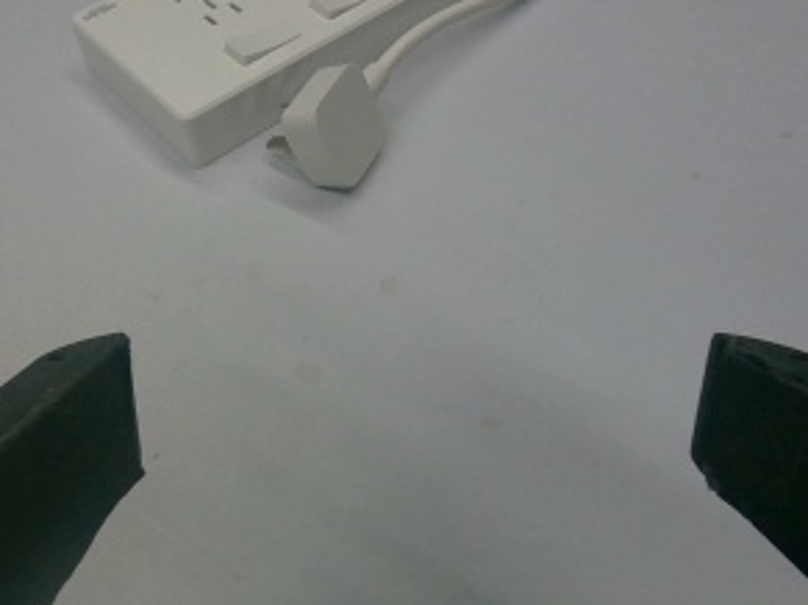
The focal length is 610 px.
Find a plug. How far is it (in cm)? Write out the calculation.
Position in the image: (331, 137)
Opposite edges: (302, 171), (368, 88)
Size in the image = sqrt((368 - 302)^2 + (171 - 88)^2) = 106 px
Physical size: about 4.0 cm
Distance = focal length * physical size / size in the image = 610 * 4.0 / 106 = 23.0 cm
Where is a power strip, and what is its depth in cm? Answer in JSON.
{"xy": [204, 51], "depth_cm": 23.7}
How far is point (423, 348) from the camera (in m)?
0.198
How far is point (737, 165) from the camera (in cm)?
24.2
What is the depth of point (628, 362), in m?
0.196
